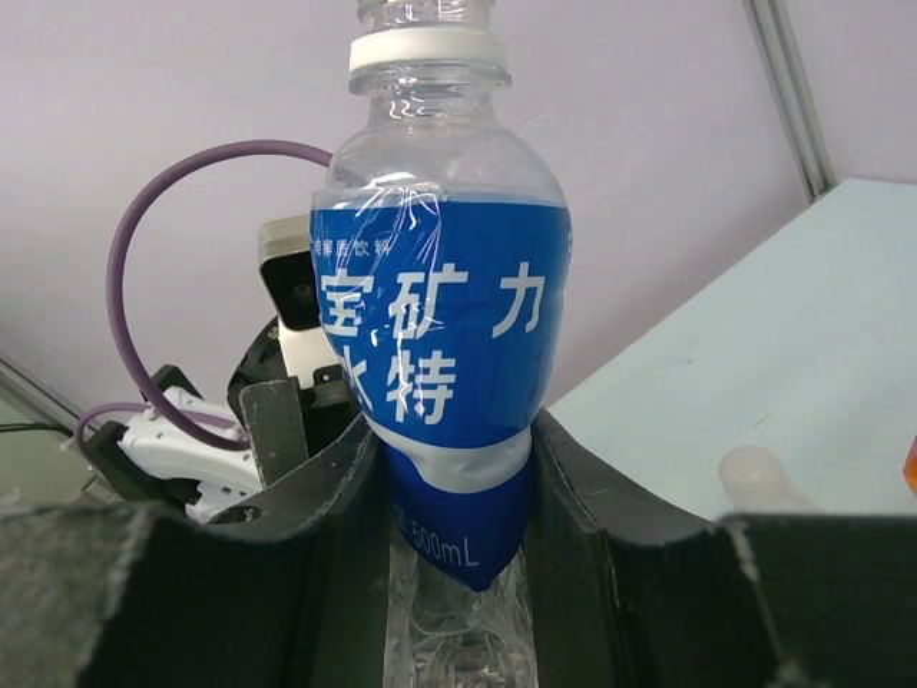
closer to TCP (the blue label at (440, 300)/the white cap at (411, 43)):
the blue label
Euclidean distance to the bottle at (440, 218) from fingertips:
0.069 m
